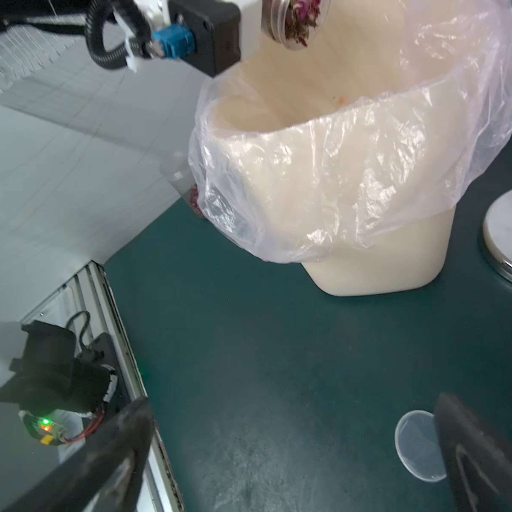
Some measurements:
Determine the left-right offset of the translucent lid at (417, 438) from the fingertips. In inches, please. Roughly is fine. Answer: right: 5
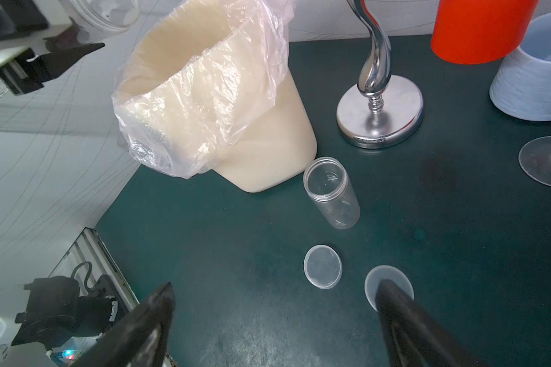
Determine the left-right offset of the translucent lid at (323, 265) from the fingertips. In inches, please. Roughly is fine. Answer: right: 3
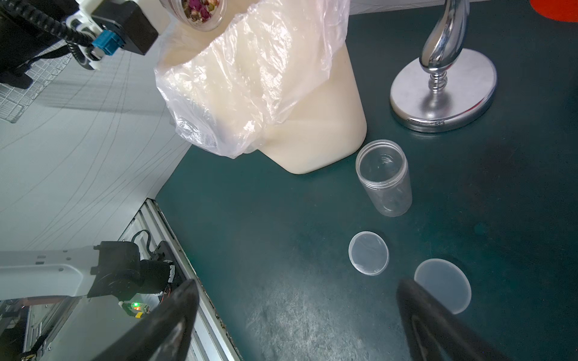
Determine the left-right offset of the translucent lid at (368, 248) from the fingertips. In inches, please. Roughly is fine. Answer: right: 4
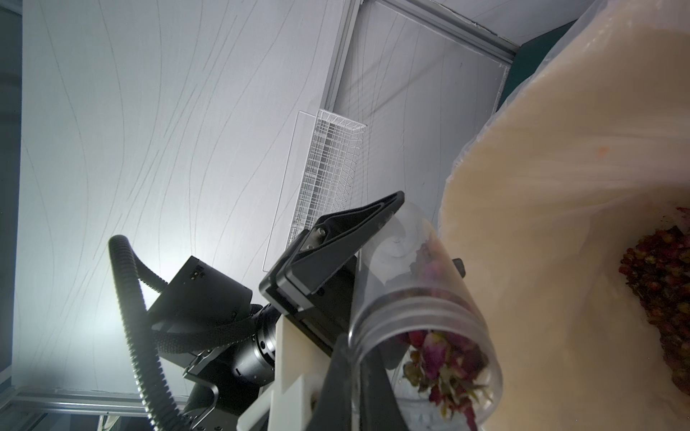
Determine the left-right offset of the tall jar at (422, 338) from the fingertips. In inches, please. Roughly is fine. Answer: right: 1
